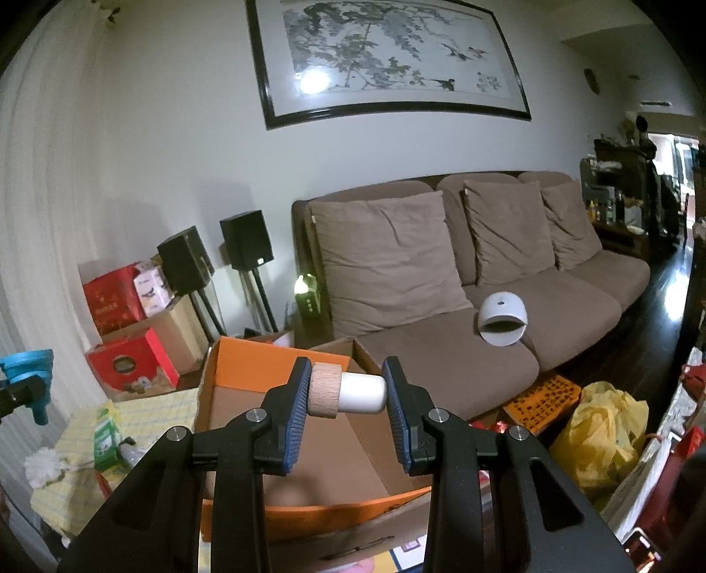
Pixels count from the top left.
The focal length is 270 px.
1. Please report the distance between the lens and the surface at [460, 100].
116.2 centimetres
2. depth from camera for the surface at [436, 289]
98.6 centimetres
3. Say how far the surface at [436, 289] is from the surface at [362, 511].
89.3 centimetres
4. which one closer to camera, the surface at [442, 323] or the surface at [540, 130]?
the surface at [442, 323]
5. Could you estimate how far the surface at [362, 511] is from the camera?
18.0 centimetres
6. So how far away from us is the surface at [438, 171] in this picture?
126.7 centimetres
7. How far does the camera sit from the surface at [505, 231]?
107.0 centimetres
